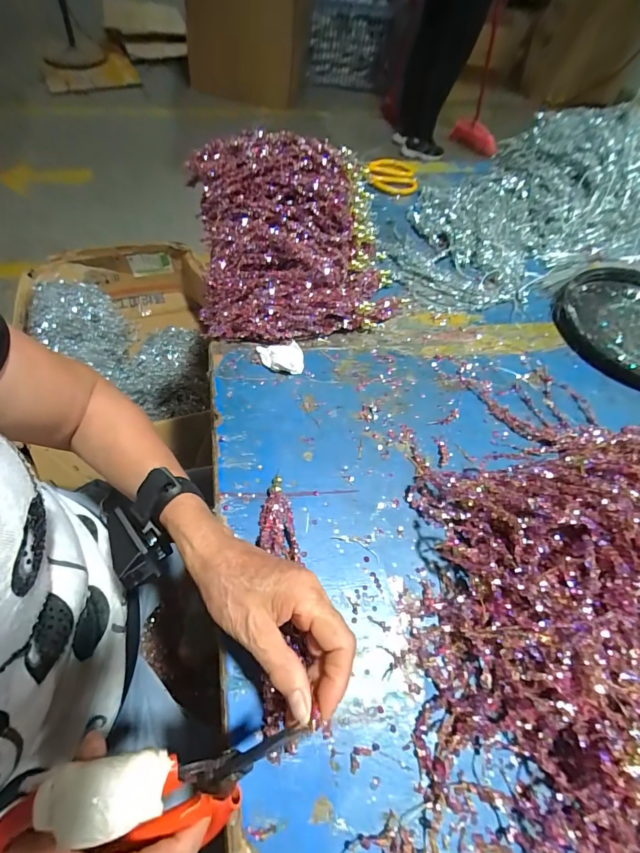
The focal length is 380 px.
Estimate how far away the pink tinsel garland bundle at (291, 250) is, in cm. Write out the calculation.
Endpoints: (286, 131), (286, 341)
Real size ≈ 25.1 cm
Apparent size = 341 - 131 = 210 px
Distance = focal length · real size / apparent size = 380 · 25.1 / 210 = 45.4 cm
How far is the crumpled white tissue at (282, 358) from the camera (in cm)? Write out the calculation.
Endpoints: (259, 357), (303, 357)
Real size ≈ 5.2 cm
Apparent size = 303 - 259 = 44 px
Distance = focal length · real size / apparent size = 380 · 5.2 / 44 = 44.9 cm
